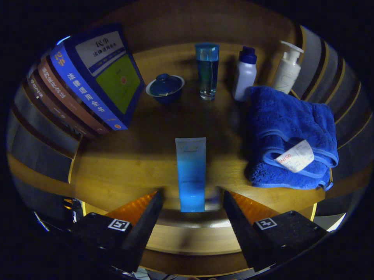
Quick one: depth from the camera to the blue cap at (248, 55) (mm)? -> 130 mm from the camera.
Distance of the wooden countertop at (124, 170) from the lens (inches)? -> The wooden countertop at (124, 170) sits about 7.4 in away.
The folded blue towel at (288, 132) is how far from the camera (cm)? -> About 10.9 cm.
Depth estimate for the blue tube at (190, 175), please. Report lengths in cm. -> 15.7 cm or so.
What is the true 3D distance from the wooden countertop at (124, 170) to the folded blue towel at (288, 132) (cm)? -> roughly 23.9 cm
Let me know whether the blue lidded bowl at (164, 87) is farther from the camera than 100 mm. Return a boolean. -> true
